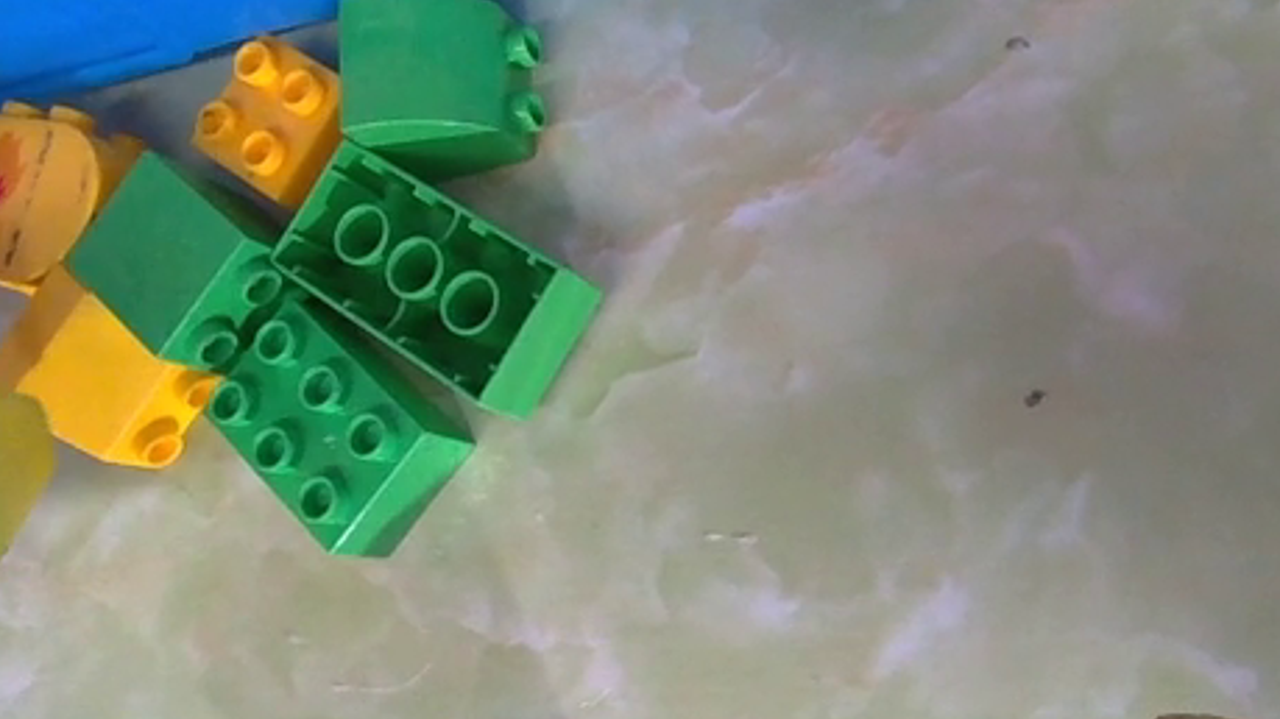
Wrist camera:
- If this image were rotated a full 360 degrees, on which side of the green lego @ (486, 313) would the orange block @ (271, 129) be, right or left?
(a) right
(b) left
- b
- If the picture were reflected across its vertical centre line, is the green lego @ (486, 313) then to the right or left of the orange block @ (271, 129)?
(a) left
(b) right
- a
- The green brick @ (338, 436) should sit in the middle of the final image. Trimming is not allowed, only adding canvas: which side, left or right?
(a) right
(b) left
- b
